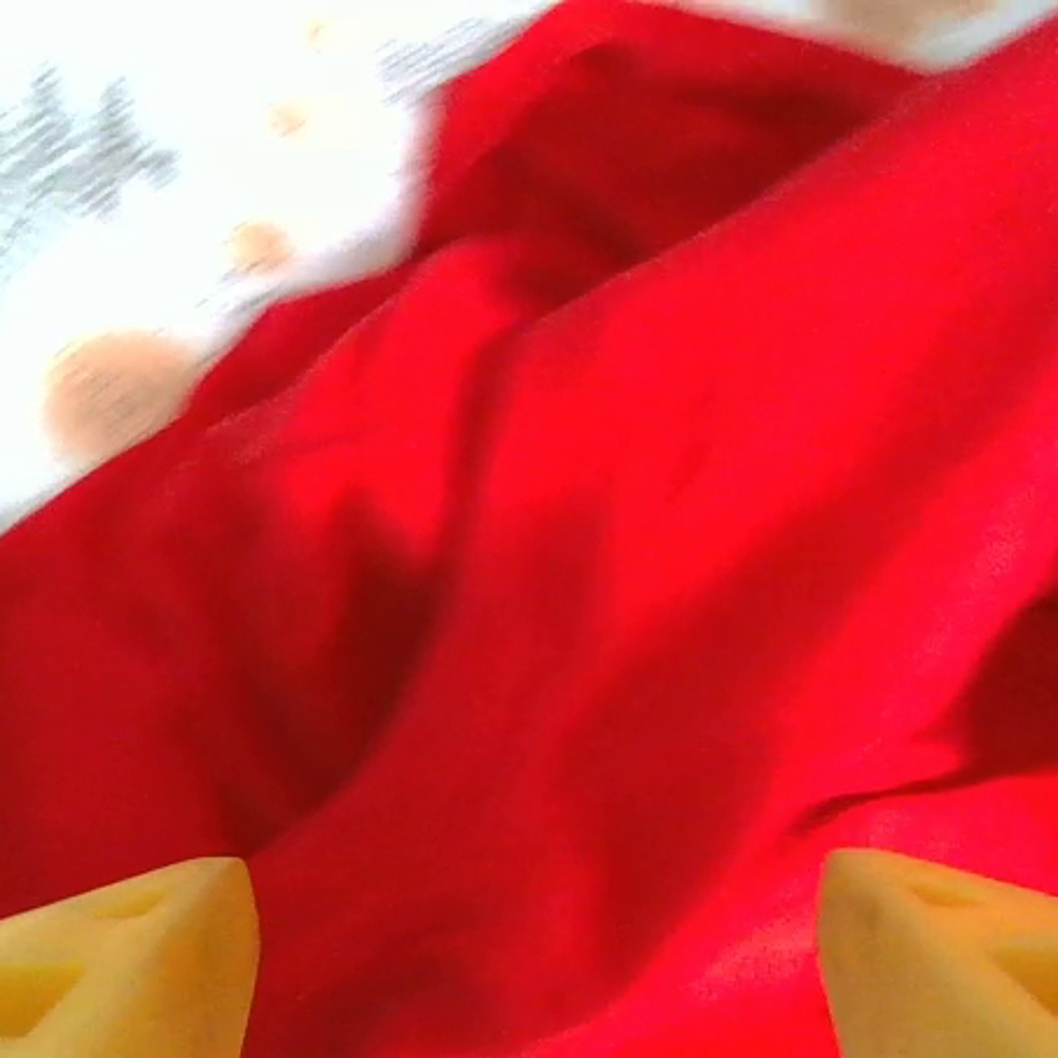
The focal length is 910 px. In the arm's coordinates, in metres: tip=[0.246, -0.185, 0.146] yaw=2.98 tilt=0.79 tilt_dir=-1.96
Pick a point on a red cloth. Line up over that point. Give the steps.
Red cloth: at (769, 496)
Going straight down, the gripper lands at: (463, 884)
Offset right in the picture ≈ 0.042 m
Offset up in the picture ≈ 0.055 m
Picture right, in the arm's axes = (cos(yaw), sin(yaw)) = (cos(2.98), sin(2.98)) = (-0.987, 0.161)
Picture up, in the arm's axes = (-sin(yaw), cos(yaw)) = (-0.161, -0.987)
Move = offset right * picture right + offset up * picture up = 0.042 * (-0.987, 0.161) + 0.055 * (-0.161, -0.987) = (-0.050, -0.048) m
Target = tip + move = (0.246, -0.185) + (-0.050, -0.048) = (0.196, -0.233) m
Distance to move = sqrt((-0.050)^2 + (-0.048)^2) = 0.069 m
Lined up already (within 0.02 m)? 0.069 >= 0.02, so no
